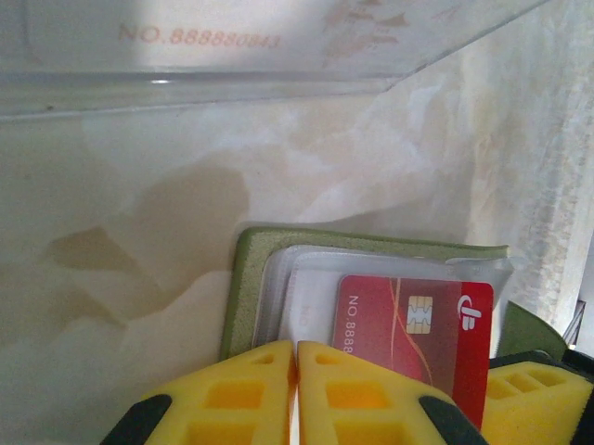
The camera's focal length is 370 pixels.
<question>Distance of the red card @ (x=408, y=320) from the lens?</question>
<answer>109mm from the camera.</answer>
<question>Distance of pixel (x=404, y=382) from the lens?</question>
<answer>69mm from the camera.</answer>
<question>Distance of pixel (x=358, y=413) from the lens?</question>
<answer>59mm from the camera.</answer>
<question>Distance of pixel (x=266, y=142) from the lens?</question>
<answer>84mm from the camera.</answer>
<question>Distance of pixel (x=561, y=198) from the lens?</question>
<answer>313mm from the camera.</answer>
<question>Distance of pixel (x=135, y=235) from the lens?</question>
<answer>67mm from the camera.</answer>
